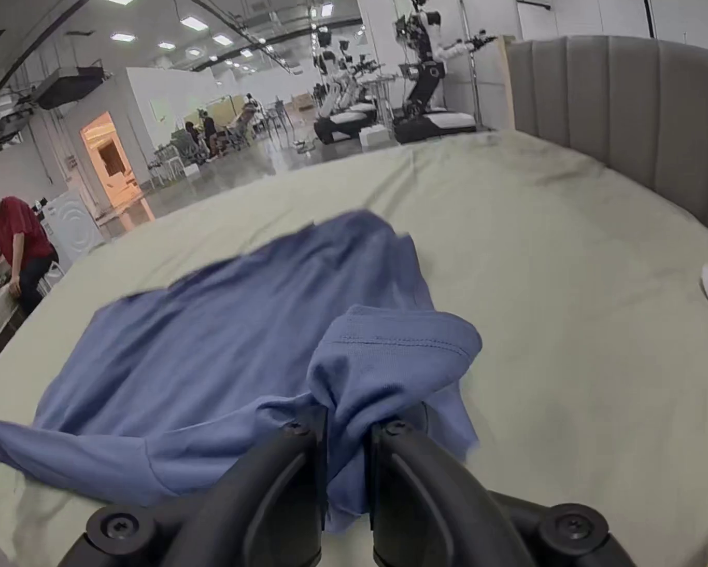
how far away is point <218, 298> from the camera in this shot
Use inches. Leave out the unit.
16.0
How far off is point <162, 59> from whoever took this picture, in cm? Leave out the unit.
512.2
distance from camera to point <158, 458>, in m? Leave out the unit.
0.176
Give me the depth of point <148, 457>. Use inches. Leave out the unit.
6.9
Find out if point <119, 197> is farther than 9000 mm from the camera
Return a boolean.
false
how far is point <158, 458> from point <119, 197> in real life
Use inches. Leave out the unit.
333.8
